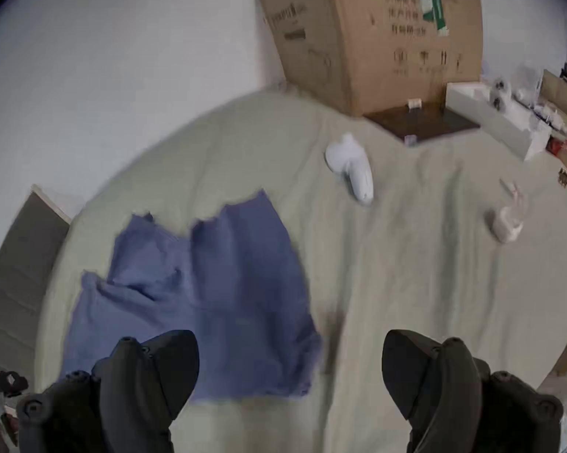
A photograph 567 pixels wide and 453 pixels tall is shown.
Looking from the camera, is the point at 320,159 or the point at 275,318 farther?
the point at 320,159

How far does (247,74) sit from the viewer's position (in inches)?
30.45

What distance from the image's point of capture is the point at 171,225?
38.2 centimetres

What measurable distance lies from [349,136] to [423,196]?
148 millimetres

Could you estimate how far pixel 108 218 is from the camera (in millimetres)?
550

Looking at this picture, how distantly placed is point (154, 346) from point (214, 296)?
0.690ft

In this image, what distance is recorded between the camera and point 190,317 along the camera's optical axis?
0.244 metres

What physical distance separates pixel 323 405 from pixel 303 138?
0.456m

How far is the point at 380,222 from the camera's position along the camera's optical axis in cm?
25.4

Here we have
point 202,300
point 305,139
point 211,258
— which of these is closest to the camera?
point 202,300

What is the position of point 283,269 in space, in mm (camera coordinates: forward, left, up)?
(252, 1, -53)

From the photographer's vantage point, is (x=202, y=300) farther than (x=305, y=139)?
No

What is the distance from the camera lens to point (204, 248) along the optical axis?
30.4 cm

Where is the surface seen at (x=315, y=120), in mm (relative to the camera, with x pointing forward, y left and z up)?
(468, -76, 261)

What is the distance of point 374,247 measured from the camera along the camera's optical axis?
0.773 feet

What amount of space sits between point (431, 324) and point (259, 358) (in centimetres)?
18.7

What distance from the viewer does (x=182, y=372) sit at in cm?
6.2

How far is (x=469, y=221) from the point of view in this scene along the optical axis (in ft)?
0.687

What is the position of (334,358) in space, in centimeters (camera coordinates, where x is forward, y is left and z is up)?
(17.5, -5.0, -13.1)

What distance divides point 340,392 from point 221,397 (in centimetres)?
13.1

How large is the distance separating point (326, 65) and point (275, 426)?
689 mm

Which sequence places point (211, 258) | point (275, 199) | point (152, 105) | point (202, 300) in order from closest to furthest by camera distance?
point (202, 300), point (211, 258), point (275, 199), point (152, 105)

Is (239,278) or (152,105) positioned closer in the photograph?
(239,278)
